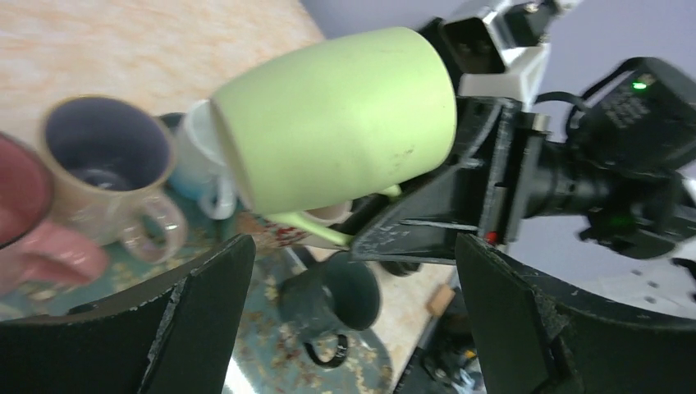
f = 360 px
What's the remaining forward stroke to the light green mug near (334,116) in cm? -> 4
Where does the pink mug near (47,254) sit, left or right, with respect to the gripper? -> left
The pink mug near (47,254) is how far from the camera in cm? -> 22
